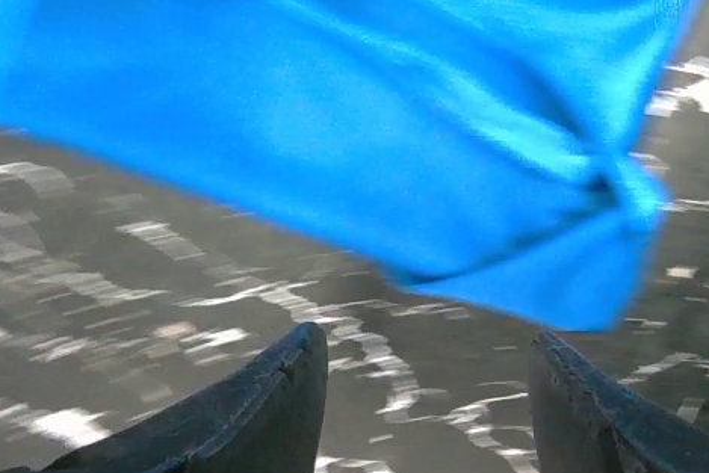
Along the approach direction, how far is the cloth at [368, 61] past the fingertips (centimeters)? Round it.
around 14 cm
The cloth is on the left or the right of the end effector?
left
